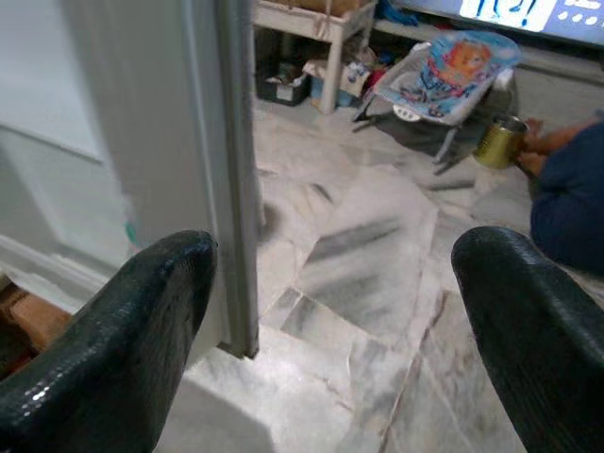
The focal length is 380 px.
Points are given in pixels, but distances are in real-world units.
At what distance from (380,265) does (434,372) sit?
32.5 centimetres

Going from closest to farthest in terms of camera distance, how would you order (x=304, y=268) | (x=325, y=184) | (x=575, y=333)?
(x=575, y=333) → (x=304, y=268) → (x=325, y=184)

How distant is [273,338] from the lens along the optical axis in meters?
0.919

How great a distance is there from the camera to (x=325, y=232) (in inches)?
46.97

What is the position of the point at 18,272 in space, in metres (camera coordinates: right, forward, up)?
(-0.452, 0.608, -0.080)

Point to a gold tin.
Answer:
(498, 142)

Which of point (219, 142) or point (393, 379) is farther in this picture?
point (393, 379)

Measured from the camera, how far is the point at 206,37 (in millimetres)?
271

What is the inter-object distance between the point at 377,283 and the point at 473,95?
0.900m

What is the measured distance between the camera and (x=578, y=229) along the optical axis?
3.555 ft

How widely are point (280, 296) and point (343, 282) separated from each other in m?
0.183

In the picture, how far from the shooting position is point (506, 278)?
3.09 inches

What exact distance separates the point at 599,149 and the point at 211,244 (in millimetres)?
1232

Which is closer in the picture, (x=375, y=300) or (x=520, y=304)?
(x=520, y=304)

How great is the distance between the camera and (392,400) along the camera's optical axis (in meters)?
0.846

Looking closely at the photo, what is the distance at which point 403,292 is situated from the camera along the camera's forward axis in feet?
3.473

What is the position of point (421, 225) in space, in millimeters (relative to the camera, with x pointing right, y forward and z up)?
(396, 1264, -9)

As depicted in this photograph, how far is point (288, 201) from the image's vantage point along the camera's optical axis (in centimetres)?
128.3
